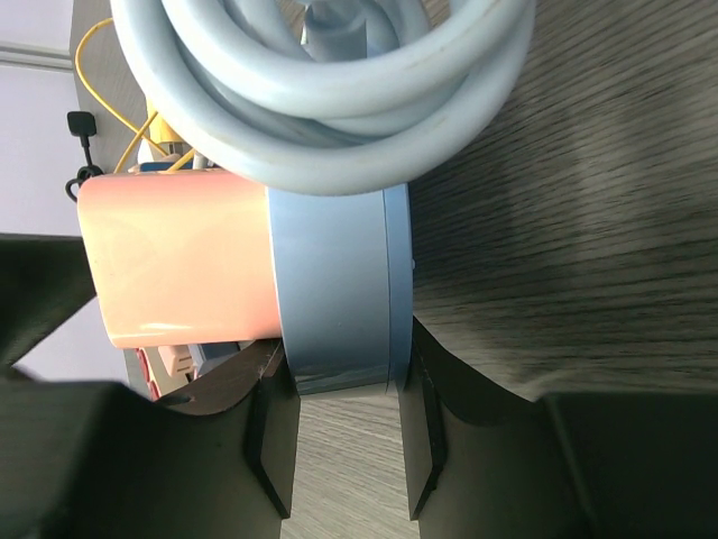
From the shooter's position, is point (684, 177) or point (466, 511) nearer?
point (466, 511)

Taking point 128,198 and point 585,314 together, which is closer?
point 128,198

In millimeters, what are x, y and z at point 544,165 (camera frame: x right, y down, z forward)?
(50, -28, 119)

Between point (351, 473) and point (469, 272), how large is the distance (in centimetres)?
13.4

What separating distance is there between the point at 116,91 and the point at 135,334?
1.782 ft

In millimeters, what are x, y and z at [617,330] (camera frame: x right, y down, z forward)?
(65, 16, 110)

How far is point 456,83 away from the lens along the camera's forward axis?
0.064 metres

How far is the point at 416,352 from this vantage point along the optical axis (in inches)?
4.21

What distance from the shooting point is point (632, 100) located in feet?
0.330

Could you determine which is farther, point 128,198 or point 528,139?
point 528,139

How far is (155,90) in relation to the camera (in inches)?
2.44

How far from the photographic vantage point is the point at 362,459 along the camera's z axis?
0.212 metres

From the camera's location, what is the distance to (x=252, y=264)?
9.8 centimetres

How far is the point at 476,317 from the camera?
0.478 ft

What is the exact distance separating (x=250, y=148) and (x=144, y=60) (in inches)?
0.75

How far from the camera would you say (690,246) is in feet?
0.314

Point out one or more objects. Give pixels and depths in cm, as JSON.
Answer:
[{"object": "plug", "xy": [180, 263], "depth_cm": 9.7}]

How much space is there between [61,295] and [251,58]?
0.473 feet
